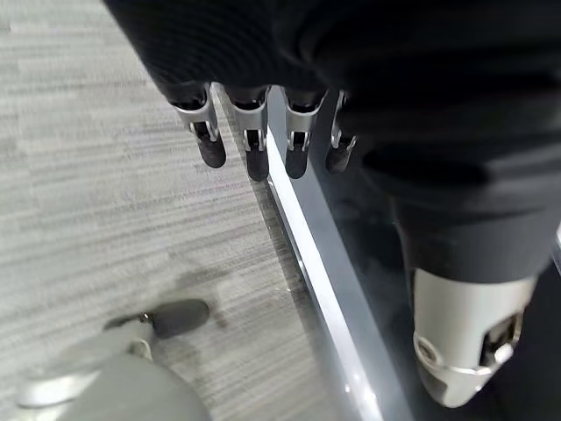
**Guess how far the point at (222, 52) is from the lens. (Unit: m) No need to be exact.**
The depth is 0.07 meters.

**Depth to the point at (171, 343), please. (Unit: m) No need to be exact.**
Estimated at 0.50 meters.

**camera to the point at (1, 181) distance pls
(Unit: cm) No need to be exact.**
47 centimeters, roughly.

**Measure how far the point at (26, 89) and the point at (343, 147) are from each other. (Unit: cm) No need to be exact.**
It comes to 66 centimeters.

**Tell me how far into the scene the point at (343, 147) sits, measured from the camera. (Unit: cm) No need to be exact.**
The point at (343, 147) sits about 16 centimeters away.

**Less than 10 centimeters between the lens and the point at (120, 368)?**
no

